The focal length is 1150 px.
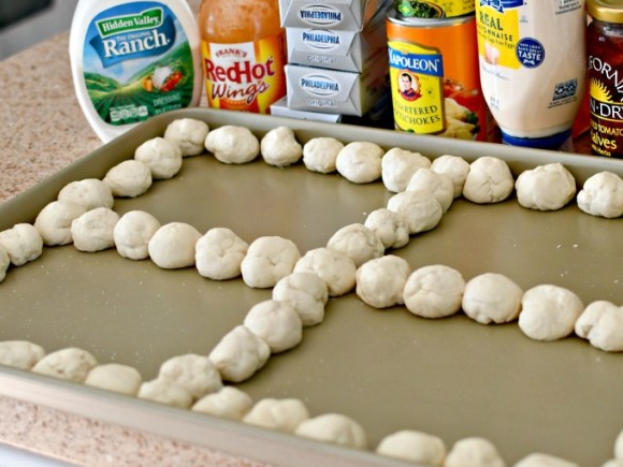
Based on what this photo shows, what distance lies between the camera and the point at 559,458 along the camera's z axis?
0.65 metres

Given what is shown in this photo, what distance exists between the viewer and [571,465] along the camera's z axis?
0.64 meters

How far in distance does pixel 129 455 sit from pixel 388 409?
17 centimetres

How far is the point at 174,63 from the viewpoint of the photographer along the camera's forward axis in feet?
3.72

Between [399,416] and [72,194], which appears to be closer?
[399,416]

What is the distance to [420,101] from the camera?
1.02 meters

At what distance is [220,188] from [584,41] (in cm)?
35

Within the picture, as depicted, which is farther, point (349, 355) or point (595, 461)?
point (349, 355)

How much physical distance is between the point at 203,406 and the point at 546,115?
0.42 meters

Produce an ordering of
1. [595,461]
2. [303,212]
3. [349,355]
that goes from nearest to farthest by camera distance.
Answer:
[595,461] → [349,355] → [303,212]

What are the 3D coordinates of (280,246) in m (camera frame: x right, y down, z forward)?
(-0.02, 0.01, 0.91)

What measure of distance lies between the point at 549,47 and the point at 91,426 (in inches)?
18.6

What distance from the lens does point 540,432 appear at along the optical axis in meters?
0.70

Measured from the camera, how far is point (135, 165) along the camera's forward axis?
3.52 ft

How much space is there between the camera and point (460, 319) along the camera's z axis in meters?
0.83

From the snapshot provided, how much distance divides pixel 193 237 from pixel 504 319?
0.89 feet

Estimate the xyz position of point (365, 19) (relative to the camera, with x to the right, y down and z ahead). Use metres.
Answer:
(0.05, -0.19, 1.03)

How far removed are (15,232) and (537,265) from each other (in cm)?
43

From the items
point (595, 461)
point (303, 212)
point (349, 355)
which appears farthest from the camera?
point (303, 212)

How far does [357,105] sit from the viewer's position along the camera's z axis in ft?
3.53

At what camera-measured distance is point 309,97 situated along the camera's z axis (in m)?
1.09

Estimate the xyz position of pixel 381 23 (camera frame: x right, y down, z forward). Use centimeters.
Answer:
(7, -19, 106)
